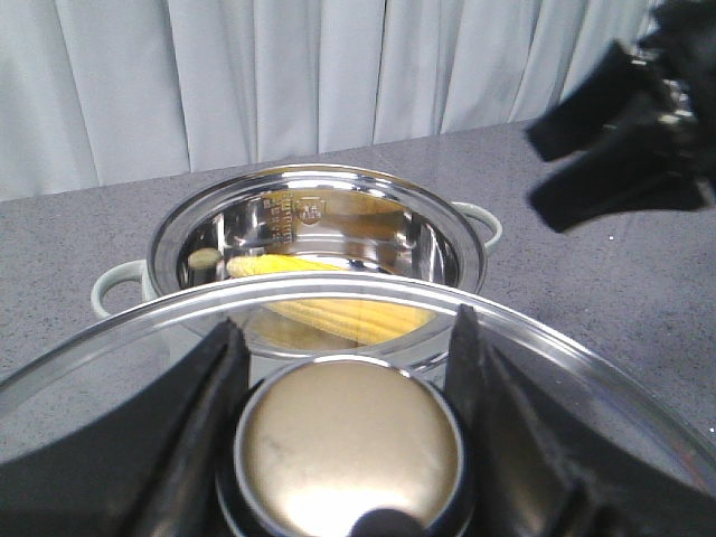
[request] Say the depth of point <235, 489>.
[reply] 8.5 cm
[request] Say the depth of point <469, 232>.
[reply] 41.0 cm
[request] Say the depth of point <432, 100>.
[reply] 88.0 cm
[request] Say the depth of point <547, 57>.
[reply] 92.1 cm
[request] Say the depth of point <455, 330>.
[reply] 12.7 cm
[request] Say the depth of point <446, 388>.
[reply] 12.0 cm
